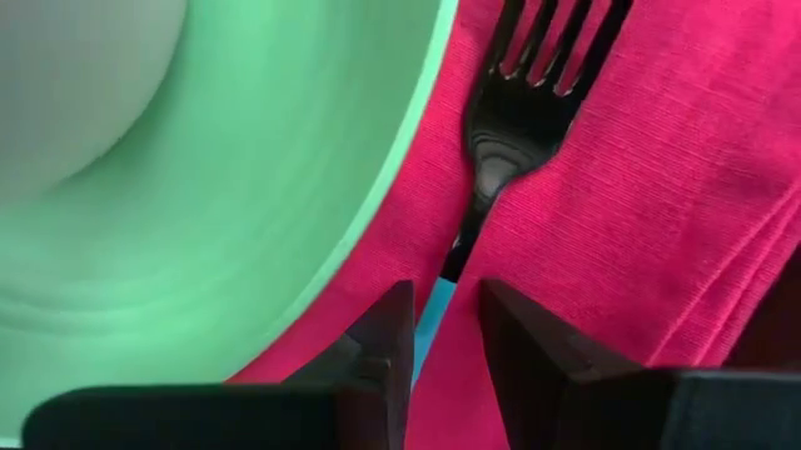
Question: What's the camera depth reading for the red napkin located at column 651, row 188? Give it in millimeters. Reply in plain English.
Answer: Along the camera's viewing axis, the red napkin located at column 651, row 188 is 95 millimetres out.

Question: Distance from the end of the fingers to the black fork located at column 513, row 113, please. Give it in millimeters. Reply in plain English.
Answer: Right now, the black fork located at column 513, row 113 is 50 millimetres from the gripper tips.

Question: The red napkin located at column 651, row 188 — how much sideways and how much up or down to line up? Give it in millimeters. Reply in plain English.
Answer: The sideways and vertical offset from the gripper's axis to the red napkin located at column 651, row 188 is 47 millimetres to the right and 31 millimetres up.

